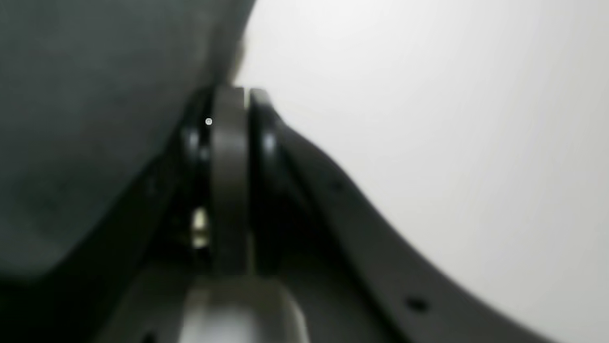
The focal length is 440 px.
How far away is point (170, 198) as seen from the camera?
0.257 feet

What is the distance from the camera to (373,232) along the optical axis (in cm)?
7.3

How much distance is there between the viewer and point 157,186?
0.08 m

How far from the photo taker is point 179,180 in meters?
0.09

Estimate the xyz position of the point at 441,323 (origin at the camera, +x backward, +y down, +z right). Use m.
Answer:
(-0.058, 0.019, 0.016)

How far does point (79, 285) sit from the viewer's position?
5.8 centimetres

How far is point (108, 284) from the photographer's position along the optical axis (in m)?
0.06

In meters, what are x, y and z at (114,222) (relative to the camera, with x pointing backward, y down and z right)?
(-0.071, 0.009, -0.032)

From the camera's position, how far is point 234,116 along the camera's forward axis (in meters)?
0.10

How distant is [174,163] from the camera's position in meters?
0.09

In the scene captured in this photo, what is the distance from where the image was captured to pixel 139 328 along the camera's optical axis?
0.07 meters
